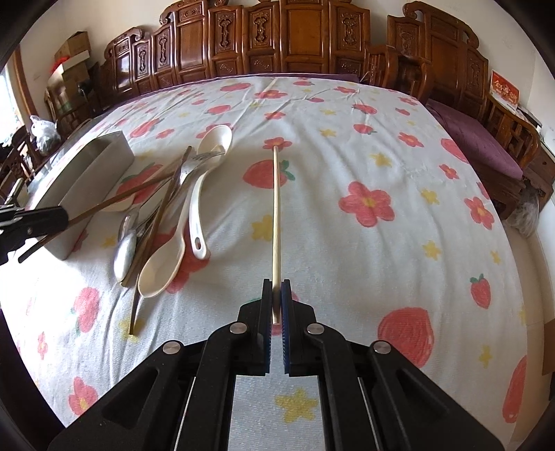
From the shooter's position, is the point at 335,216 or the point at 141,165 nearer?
the point at 335,216

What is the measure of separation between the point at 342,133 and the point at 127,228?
11.62 inches

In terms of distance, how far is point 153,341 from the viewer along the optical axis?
0.124 m

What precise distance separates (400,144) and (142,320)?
14.50 inches

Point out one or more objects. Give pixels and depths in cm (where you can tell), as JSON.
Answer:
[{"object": "brown chopstick", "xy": [114, 199], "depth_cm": 21.7}, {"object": "grey box", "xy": [86, 187]}, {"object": "light bamboo chopstick", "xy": [275, 207]}, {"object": "flowered cloth", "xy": [381, 156], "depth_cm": 23.3}]

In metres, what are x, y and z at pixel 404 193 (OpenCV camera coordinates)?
(0.136, -0.043, 0.194)

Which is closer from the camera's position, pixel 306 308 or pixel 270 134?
pixel 306 308

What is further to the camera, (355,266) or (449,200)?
(449,200)

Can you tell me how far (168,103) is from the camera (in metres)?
0.433

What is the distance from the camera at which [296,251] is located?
0.535 ft

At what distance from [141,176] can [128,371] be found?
0.781 feet

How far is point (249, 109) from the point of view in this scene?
0.332 meters

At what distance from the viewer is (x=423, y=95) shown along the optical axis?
0.451 m

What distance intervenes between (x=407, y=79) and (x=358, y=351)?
0.917 m

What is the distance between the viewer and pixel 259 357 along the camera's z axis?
0.068m

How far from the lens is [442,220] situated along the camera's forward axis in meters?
0.171

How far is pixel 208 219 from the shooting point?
18.7 centimetres

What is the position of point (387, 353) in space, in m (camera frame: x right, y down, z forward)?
(0.041, 0.044, 0.062)
